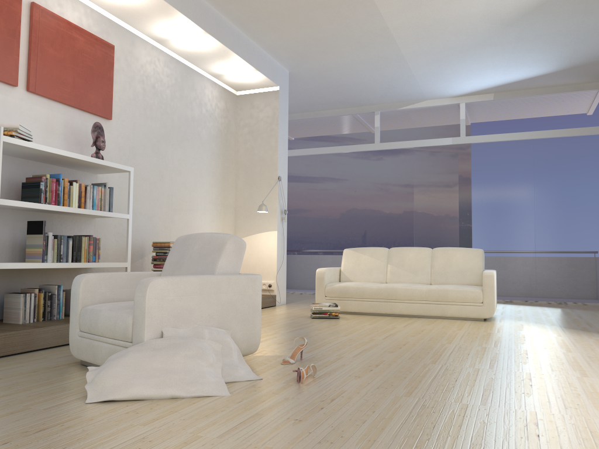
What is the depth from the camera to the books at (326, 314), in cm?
609.3
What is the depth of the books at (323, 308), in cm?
609.9
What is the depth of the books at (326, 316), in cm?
609.2
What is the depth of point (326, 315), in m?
6.08
